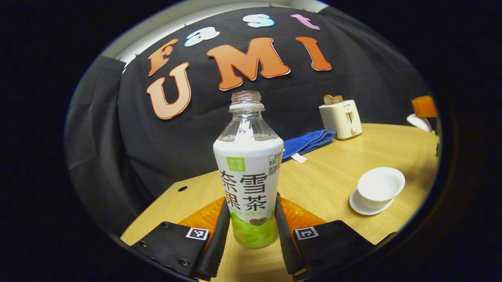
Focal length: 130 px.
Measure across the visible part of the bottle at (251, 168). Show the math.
Actual span: about 4.9 cm
Opposite edges: (220, 176), (280, 162)
Apparent span = sqrt((280 - 220)^2 + (176 - 162)^2) = 62 px
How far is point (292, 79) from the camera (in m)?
0.489
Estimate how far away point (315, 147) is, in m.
0.433
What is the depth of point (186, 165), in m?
0.569
